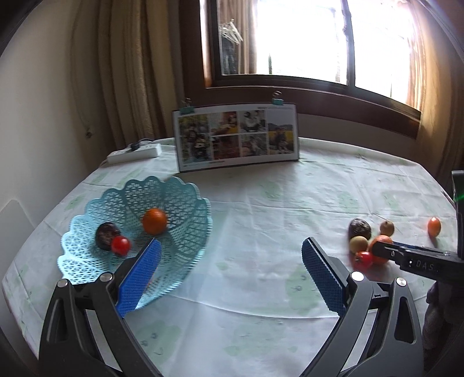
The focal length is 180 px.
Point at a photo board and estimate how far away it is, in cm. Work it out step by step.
Position in the image: (237, 136)
Edge pixels: (233, 104), (239, 165)
Apparent size = √((239 - 233)² + (165 - 104)²) = 61 px
True size ≈ 14.0 cm
Distance = focal length × true size / apparent size = 180 × 14.0 / 61 = 41.3 cm
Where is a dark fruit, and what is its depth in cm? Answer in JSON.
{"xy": [105, 232], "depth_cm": 20.2}
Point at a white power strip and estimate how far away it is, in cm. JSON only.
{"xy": [135, 152], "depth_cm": 47.7}
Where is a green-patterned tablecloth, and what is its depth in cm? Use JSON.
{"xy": [261, 203], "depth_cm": 29.4}
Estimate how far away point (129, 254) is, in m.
0.21
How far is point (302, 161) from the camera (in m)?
0.41
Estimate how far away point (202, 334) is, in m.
0.13
